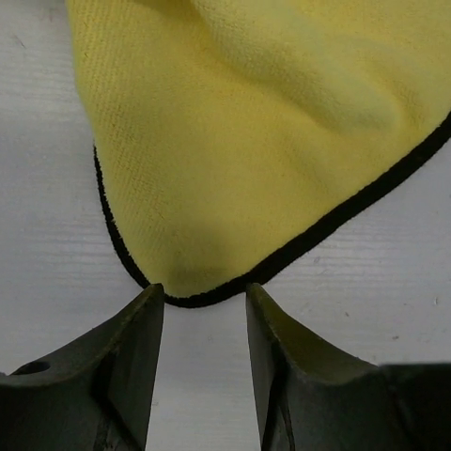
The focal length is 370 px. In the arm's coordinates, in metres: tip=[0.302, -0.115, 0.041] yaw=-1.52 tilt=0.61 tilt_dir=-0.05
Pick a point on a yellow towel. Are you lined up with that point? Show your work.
Yellow towel: at (254, 121)
Where the gripper would land if lowered vertically: (204, 267)
Error right in the picture ≈ 0.022 m
Error up in the picture ≈ 0.067 m
Picture right, in the arm's axes = (cos(yaw), sin(yaw)) = (cos(-1.52), sin(-1.52)) = (0.051, -0.999)
Picture up, in the arm's axes = (-sin(yaw), cos(yaw)) = (0.999, 0.051)
Move = error right × picture right + error up × picture up = 0.022 × (0.051, -0.999) + 0.067 × (0.999, 0.051) = (0.068, -0.019) m
New position = tip + move = (0.302, -0.115) + (0.068, -0.019) = (0.370, -0.134) m
Distance to move = √(0.068² + (-0.019)²) = 0.071 m
Lined up (within 0.02 m)? 0.071 ≥ 0.02, so no
